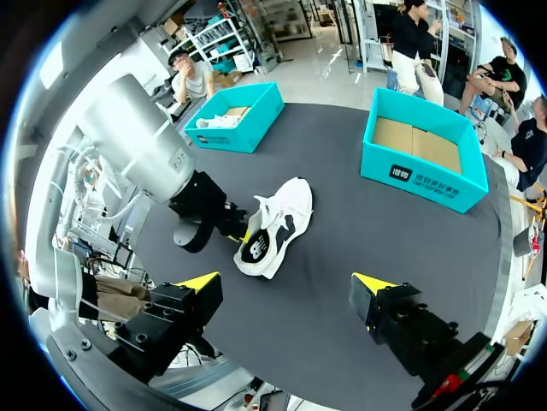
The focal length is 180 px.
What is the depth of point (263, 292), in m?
0.441
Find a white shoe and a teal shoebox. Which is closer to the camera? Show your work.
White shoe: pixel (282, 214), depth: about 42.4 cm
Teal shoebox: pixel (424, 164), depth: about 31.4 cm
Comparison: 31.4 < 42.4
Closer to the camera: teal shoebox
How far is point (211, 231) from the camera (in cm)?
26.3
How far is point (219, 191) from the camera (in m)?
0.283
